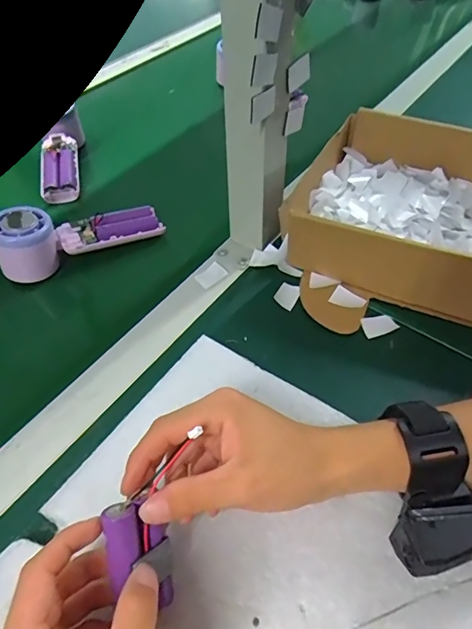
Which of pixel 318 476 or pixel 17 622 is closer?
pixel 17 622

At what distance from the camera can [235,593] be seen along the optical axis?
27.5 centimetres

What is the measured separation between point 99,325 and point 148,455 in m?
0.651

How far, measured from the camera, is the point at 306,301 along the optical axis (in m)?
0.425

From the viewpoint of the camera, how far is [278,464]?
0.838 feet

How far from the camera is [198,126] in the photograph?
59.4 centimetres

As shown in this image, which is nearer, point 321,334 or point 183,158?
point 321,334

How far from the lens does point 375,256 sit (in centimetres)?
39.6

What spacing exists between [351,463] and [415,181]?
1.178 feet

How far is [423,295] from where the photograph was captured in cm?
40.6

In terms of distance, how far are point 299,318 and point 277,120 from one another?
0.562ft

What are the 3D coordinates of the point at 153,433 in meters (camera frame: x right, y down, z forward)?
(-0.046, 0.067, 0.260)

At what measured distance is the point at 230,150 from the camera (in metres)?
0.408

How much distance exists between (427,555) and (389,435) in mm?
65

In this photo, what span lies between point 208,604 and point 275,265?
0.958ft

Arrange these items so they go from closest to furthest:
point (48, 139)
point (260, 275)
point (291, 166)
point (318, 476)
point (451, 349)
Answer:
1. point (318, 476)
2. point (451, 349)
3. point (260, 275)
4. point (48, 139)
5. point (291, 166)

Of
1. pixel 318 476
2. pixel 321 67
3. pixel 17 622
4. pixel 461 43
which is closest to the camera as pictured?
pixel 17 622

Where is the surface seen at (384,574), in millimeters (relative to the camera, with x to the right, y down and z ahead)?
(90, 157, 279)

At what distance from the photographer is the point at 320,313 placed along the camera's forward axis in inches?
16.37

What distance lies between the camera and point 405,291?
41.2 centimetres

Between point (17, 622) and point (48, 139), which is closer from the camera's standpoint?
point (17, 622)

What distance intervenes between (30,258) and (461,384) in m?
0.397

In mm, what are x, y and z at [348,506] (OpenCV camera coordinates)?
(74, 126, 303)
